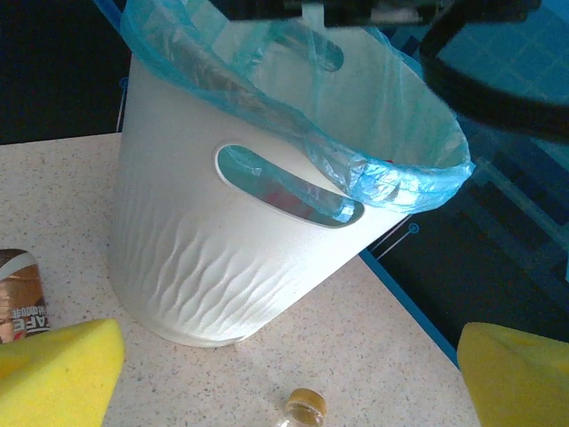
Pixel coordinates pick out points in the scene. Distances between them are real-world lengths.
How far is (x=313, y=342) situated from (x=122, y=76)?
1.409 ft

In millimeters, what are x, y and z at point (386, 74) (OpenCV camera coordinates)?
(104, -142, 353)

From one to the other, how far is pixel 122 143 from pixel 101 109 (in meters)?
0.262

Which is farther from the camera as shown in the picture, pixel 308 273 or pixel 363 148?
pixel 363 148

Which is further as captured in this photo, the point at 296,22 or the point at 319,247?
the point at 296,22

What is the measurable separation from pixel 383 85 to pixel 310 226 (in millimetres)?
222

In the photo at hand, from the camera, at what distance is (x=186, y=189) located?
0.210 meters

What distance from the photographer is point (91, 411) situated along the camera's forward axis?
0.266 feet

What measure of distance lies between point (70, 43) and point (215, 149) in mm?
324

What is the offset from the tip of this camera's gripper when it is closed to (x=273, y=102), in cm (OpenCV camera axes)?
(-0.6, -8.3, 6.1)

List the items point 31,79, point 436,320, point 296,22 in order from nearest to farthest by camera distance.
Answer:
1. point 296,22
2. point 31,79
3. point 436,320

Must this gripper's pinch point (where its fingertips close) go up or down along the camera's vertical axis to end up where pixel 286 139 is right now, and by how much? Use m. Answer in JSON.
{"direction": "up", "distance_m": 0.067}

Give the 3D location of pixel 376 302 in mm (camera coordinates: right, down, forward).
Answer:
(147, 142, 551)

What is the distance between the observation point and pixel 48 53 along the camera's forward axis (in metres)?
0.374

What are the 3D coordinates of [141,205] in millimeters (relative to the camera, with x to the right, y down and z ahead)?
(-105, -5, 253)

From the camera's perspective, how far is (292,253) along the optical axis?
0.231 m

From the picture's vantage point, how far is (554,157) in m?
0.429

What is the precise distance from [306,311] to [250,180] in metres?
0.326

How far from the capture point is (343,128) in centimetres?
39.6

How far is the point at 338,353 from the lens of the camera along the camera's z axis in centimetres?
45.4

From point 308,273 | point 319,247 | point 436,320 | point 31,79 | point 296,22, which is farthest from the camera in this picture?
point 436,320

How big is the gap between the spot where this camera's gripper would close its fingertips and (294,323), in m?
0.375

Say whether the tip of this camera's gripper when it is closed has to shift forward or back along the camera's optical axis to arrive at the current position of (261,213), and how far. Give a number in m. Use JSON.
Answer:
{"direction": "forward", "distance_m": 0.109}

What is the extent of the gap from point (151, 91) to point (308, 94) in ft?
0.780

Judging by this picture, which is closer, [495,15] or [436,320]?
[495,15]

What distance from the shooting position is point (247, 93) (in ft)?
0.495

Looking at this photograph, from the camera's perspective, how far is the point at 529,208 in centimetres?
46.0
